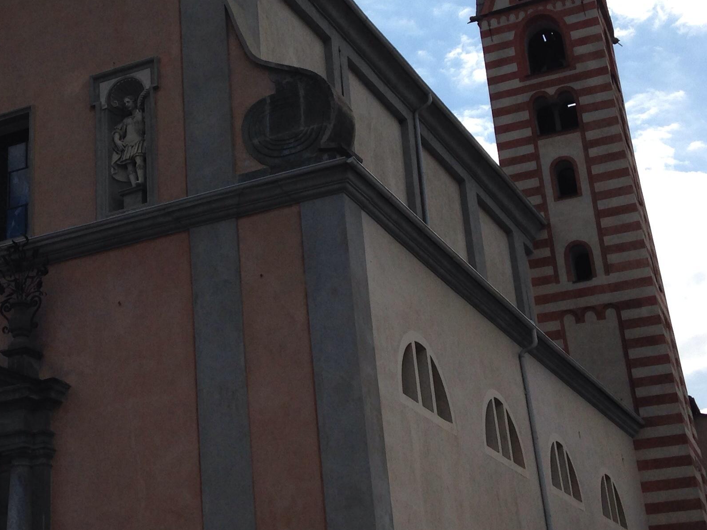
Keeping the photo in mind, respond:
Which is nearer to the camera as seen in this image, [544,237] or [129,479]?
[129,479]

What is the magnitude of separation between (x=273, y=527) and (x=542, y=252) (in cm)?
1802

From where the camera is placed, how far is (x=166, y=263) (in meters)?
14.9

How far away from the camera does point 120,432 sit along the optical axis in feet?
47.3

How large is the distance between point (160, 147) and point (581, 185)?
17.3m

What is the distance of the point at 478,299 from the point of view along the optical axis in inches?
721

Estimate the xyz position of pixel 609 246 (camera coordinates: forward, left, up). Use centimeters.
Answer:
(3010, -564, 44)

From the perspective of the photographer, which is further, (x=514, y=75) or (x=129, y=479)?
(x=514, y=75)

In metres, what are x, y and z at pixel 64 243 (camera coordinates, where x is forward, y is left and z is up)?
(15.34, 3.40, 0.25)

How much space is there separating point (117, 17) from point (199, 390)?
17.0 ft

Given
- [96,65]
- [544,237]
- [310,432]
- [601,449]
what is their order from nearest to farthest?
[310,432]
[96,65]
[601,449]
[544,237]

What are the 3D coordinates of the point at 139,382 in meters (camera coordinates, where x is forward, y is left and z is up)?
(14.50, 2.36, -1.30)

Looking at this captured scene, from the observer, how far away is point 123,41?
1622 cm

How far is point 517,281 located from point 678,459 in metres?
5.46

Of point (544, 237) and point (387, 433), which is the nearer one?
point (387, 433)

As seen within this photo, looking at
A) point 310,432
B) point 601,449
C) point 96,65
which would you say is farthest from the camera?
point 601,449

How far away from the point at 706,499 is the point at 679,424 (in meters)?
1.75

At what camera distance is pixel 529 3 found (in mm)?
33698

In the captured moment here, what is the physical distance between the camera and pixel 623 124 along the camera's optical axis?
32445 millimetres

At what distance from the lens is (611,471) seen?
25814mm

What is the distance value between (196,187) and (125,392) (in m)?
2.48

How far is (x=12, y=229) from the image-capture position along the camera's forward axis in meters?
16.4

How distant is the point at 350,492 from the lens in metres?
13.2
